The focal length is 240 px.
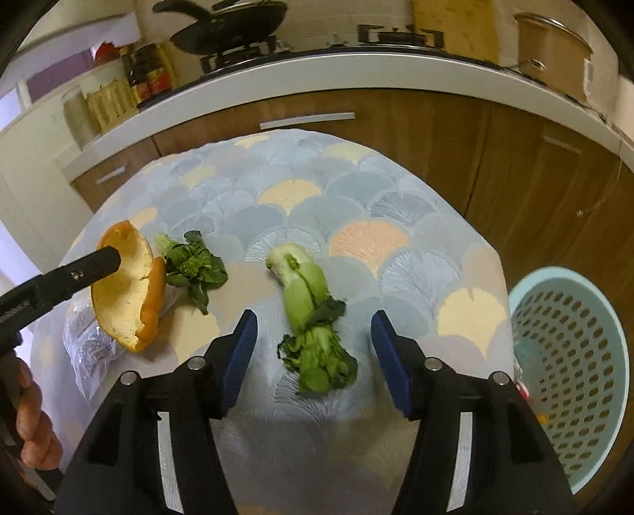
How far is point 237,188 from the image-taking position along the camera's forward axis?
0.247 meters

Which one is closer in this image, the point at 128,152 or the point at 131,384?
the point at 131,384

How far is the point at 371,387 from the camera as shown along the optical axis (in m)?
0.117

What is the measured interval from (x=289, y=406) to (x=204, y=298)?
0.314ft

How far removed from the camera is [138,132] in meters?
0.323

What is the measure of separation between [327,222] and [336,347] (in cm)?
10.8

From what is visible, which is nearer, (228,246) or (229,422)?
(229,422)

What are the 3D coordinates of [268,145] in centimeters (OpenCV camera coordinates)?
(-6.2, -14.7, 29.3)

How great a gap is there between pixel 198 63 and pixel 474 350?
3.631ft

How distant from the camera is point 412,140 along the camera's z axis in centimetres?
33.8

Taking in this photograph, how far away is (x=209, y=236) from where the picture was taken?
8.16 inches

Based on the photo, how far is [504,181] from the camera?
35.7 centimetres

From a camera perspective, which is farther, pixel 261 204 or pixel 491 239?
pixel 491 239

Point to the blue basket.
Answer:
(571, 357)

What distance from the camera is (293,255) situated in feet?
0.496

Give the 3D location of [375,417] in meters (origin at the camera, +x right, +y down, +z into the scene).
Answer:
(0.032, 0.085, 0.107)

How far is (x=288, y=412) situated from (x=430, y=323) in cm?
9.8

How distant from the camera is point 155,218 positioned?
24.4cm

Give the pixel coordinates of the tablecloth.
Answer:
[396, 206]
